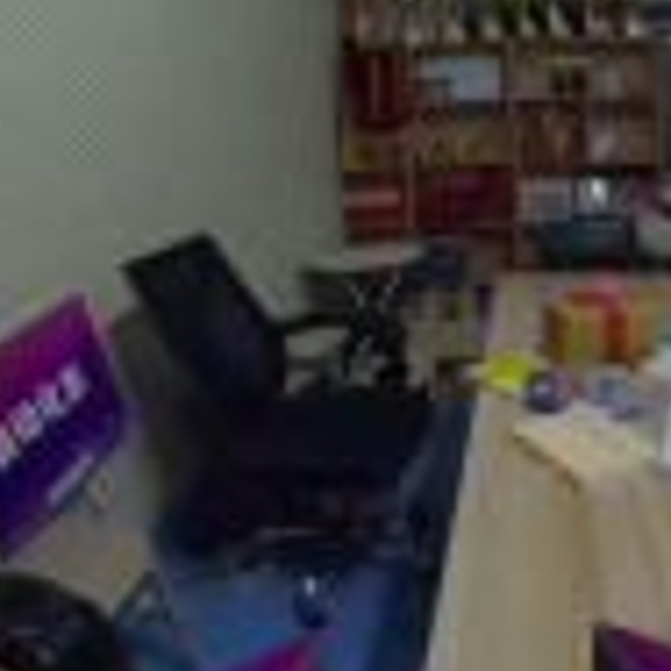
Comparing the spot at <453, 132> and the table located at <553, 603>, the smaller distance from the camera belongs to the table located at <553, 603>.
The z-distance from the camera to the spot at <510, 10> is 3.18 m.
The 3D distance between the spot at <3, 546> and the table located at <553, 603> comes to 1.30 m.
Of the pair the spot at <3, 546> and the spot at <324, 246>, the one farther out is the spot at <324, 246>.
The scene depth at the spot at <653, 331> is 1.12 m.
The spot at <374, 603> appears at a camera distance of 1.66 m.
The spot at <53, 82> lies at roughly 1.45 m from the camera.
